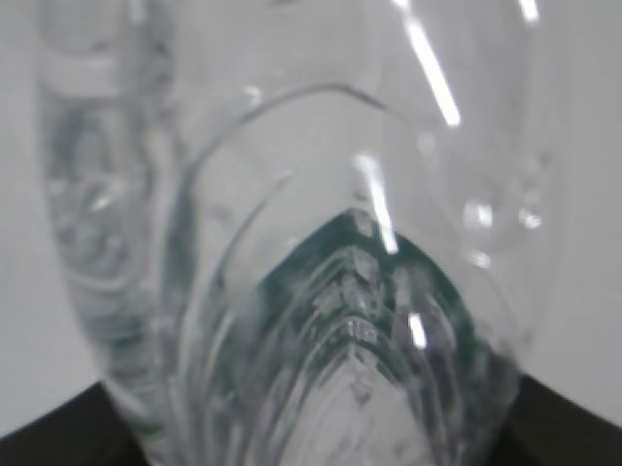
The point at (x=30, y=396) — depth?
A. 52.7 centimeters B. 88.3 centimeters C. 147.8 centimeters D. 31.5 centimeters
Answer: D
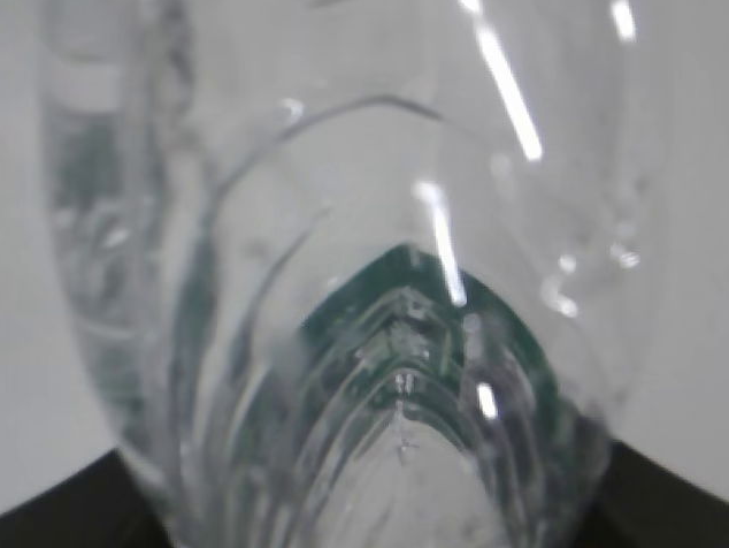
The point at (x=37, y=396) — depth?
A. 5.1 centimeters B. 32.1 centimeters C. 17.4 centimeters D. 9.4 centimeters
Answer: B
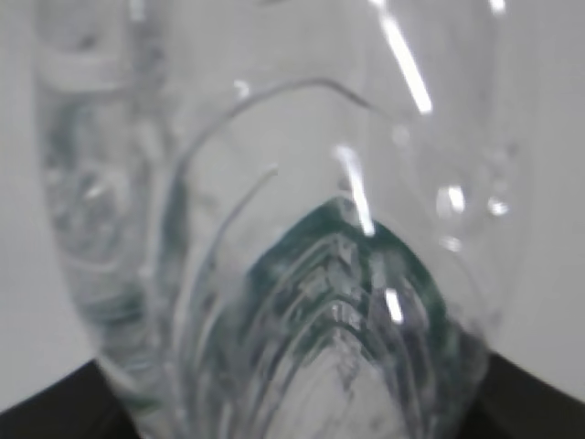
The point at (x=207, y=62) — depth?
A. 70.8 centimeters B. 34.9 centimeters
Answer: B
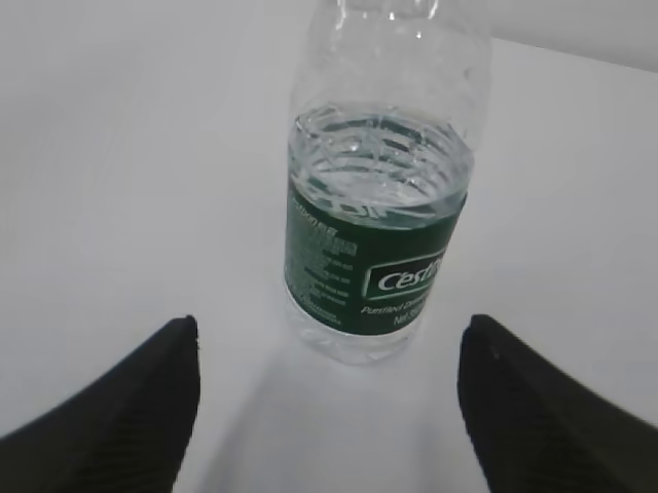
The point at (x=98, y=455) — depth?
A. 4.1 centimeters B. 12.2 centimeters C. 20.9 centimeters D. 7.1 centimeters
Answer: D
